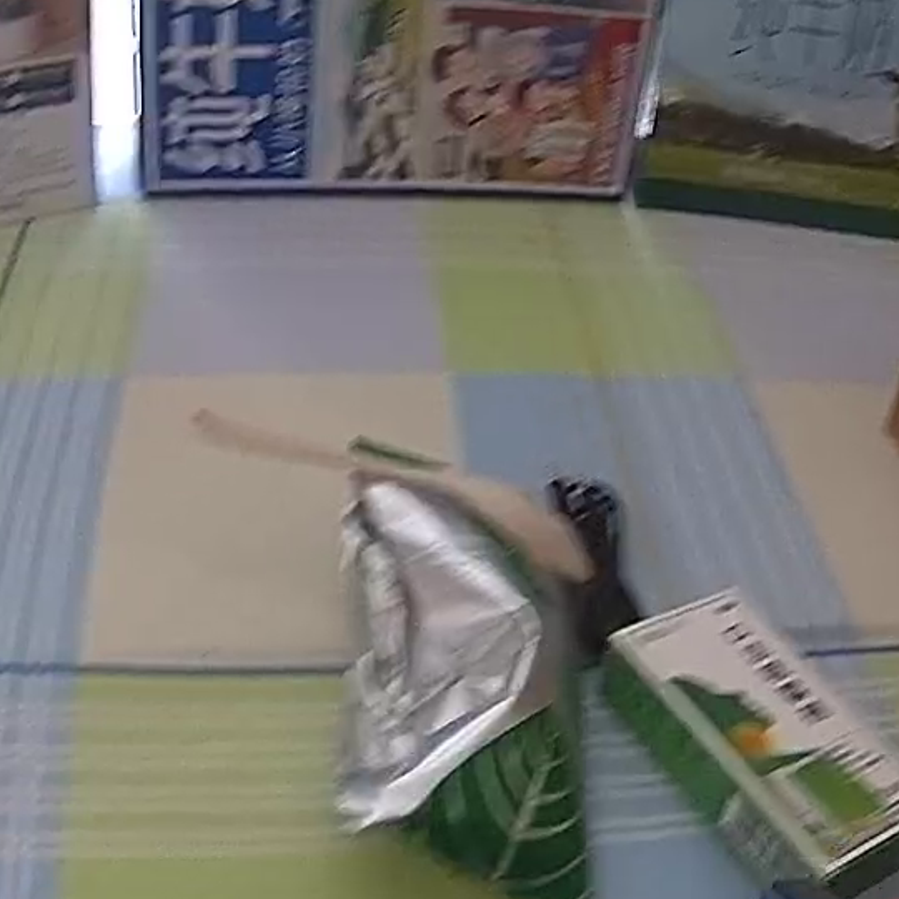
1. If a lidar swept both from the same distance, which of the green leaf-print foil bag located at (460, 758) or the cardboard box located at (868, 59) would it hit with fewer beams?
The green leaf-print foil bag.
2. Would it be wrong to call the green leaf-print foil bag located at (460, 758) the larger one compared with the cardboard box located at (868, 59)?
Yes.
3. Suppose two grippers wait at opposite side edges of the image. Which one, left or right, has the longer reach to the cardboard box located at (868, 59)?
Left.
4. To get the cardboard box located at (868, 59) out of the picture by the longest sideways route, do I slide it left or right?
Left.
